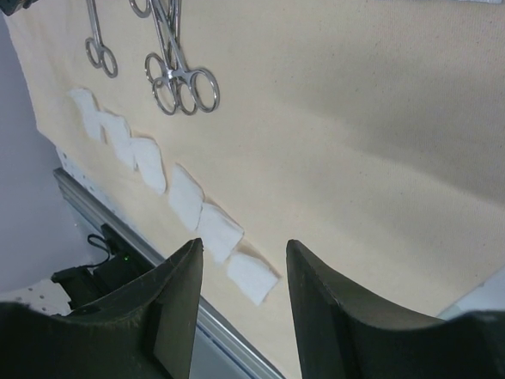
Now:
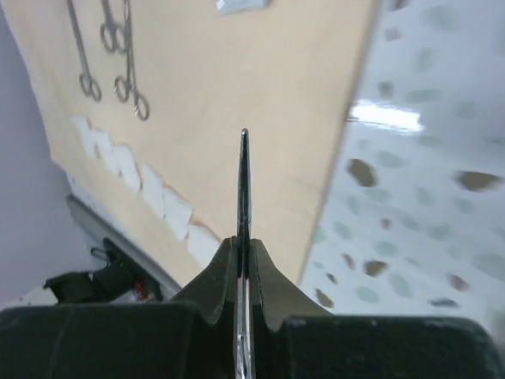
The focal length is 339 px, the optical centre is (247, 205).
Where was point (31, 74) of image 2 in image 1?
[10, 23]
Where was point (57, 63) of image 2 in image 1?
[52, 16]
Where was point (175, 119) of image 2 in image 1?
[241, 126]
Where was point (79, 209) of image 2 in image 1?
[71, 187]
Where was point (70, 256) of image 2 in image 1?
[60, 235]
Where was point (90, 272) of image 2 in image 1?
[89, 266]
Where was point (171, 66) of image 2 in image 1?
[250, 57]
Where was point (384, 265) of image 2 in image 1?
out of view
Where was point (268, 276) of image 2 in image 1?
on the gripper
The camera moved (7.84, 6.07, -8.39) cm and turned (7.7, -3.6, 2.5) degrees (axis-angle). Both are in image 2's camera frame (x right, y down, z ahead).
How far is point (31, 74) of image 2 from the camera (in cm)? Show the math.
Match in image 1: (10, 23)
Lens distortion: small
With the camera's turn undone = (10, 23) rotated by (-7.7, 3.6, -2.5) degrees = (46, 93)
Parallax in y = 93 − 74 = 19 px
Pixels from centre = 93 − 205 = -112 px
Depth = (focal length × move down − pixels from centre × move ahead) / parallax = (339 × 6.07 − (-112) × (-8.39)) / 19 = (2057.73 − 939.68) / 19 = 1118.05 / 19 = 58.8 cm
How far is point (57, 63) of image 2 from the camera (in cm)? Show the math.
Match in image 1: (52, 16)
Lens distortion: small
With the camera's turn undone = (52, 16) rotated by (-7.7, 3.6, -2.5) degrees = (84, 84)
Parallax in x = 84 − 57 = 27 px
Pixels from centre = 84 − 247 = -163 px
Depth = (focal length × move right − pixels from centre × move ahead) / parallax = (339 × 7.84 − (-163) × (-8.39)) / 27 = (2657.76 − 1367.57) / 27 = 1290.19 / 27 = 47.8 cm
